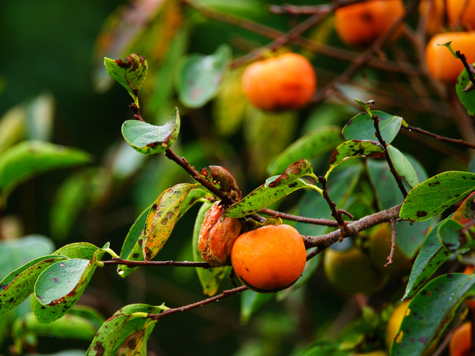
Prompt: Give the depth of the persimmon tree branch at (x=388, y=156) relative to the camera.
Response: Approximately 21.8 inches.

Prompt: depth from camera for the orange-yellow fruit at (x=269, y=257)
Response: Approximately 21.0 inches.

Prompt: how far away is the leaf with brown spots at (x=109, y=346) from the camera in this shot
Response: Approximately 22.6 inches.

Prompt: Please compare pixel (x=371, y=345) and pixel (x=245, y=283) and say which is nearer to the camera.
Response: Pixel (x=245, y=283).

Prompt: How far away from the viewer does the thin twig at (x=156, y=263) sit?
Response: Approximately 21.0 inches.

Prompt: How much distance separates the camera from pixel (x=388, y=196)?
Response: Approximately 27.8 inches.

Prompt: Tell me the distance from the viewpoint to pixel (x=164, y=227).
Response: Approximately 21.6 inches.

